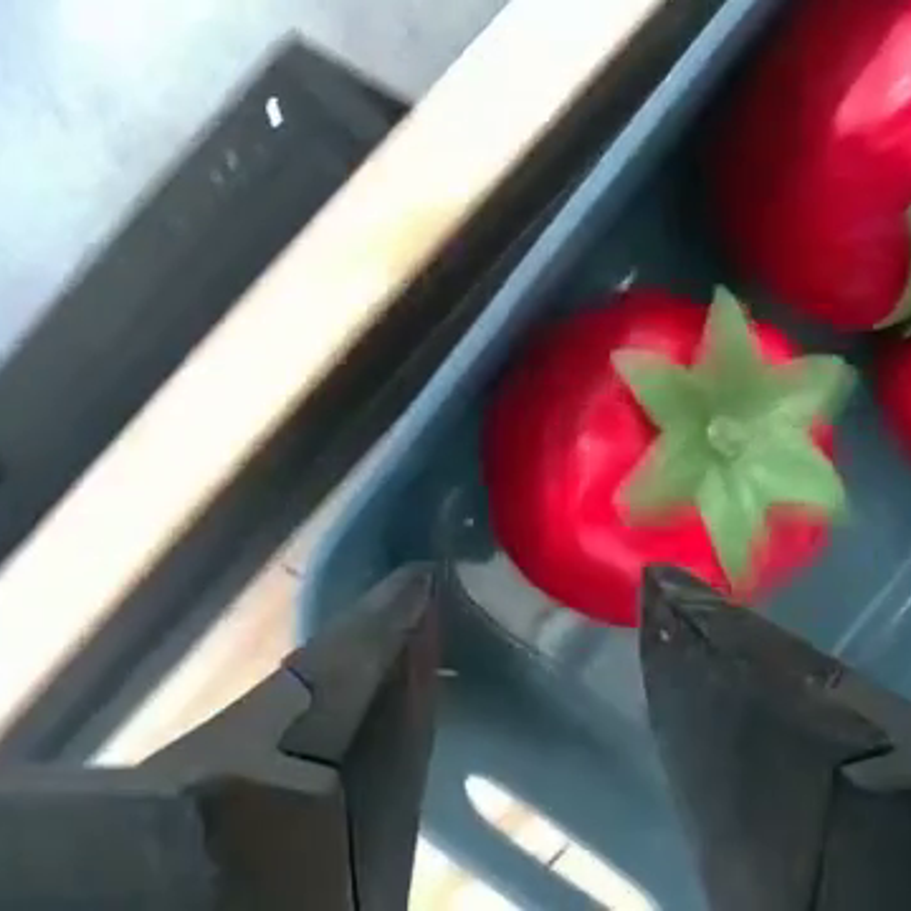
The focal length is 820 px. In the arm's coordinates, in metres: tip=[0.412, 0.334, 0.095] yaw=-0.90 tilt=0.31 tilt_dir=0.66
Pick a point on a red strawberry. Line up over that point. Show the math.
Red strawberry: pixel (671, 482)
Spot straight below the gripper: (528, 557)
Offset right in the image: about 0.023 m
Offset up in the image: about 0.015 m
Image right, in the arm's axes = (cos(yaw), sin(yaw)) = (cos(-0.90), sin(-0.90)) = (0.622, -0.783)
Image up, in the arm's axes = (-sin(yaw), cos(yaw)) = (0.783, 0.622)
Move = offset right * image right + offset up * image up = 0.023 * (0.622, -0.783) + 0.015 * (0.783, 0.622) = (0.026, -0.009) m
Target = tip + move = (0.412, 0.334) + (0.026, -0.009) = (0.438, 0.325) m
Distance to move = sqrt(0.026^2 + (-0.009)^2) = 0.028 m
Already lined up (within 0.02 m)? 0.028 >= 0.02, so no
